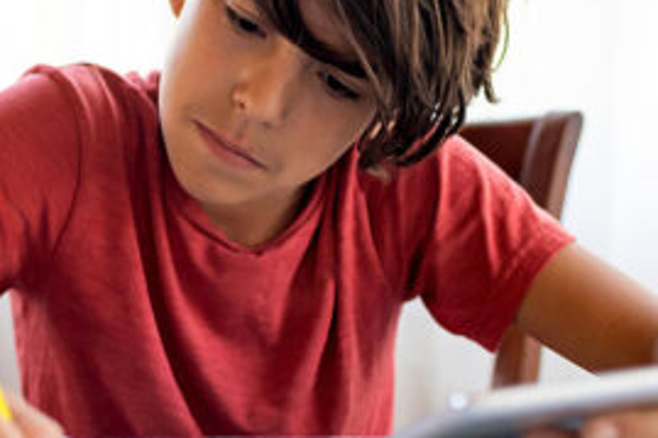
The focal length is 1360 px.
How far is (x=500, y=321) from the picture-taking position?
1004 mm

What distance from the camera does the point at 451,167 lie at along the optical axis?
1.03 m

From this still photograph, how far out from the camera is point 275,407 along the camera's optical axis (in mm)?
1018

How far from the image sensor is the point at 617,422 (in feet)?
1.85

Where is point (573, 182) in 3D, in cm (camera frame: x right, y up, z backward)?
(32, 5, -182)

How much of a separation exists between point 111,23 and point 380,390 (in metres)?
0.75

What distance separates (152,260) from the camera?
1.00 m

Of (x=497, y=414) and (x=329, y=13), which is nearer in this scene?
(x=497, y=414)

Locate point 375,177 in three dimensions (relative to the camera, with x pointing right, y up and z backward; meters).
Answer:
(0.03, 0.03, -1.02)

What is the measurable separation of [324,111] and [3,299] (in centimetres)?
89

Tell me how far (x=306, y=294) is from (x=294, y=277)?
0.05ft

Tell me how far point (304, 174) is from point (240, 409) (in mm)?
204

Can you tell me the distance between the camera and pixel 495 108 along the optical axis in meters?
1.81

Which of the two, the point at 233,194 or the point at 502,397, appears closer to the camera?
the point at 502,397

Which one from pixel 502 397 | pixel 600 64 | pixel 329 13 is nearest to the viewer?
pixel 502 397

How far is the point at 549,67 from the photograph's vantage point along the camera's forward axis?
180cm

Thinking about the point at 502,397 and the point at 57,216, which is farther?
the point at 57,216

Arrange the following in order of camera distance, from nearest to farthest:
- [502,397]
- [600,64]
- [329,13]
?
[502,397]
[329,13]
[600,64]

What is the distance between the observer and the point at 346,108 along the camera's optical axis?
2.91 ft

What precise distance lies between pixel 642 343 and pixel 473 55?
0.75 ft

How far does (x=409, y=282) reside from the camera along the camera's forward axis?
1054 millimetres

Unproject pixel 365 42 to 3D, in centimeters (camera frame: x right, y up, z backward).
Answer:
(2, 11, -85)
